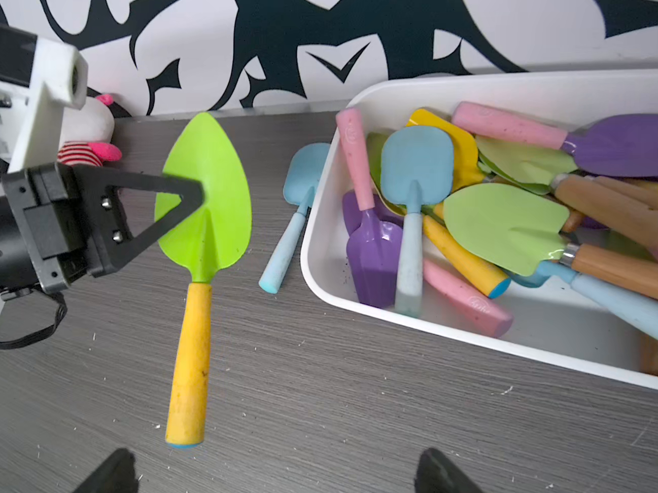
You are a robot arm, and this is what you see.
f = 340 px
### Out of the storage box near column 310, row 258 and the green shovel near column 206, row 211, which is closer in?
The green shovel.

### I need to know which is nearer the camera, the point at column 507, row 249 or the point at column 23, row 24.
The point at column 507, row 249.

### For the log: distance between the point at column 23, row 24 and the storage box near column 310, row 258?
60.8 centimetres.

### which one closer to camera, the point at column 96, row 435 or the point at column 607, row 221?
The point at column 607, row 221.

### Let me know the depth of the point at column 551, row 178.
34.2 centimetres.

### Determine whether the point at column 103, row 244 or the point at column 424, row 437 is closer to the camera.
The point at column 103, row 244.

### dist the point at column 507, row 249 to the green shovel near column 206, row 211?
26.3 centimetres.

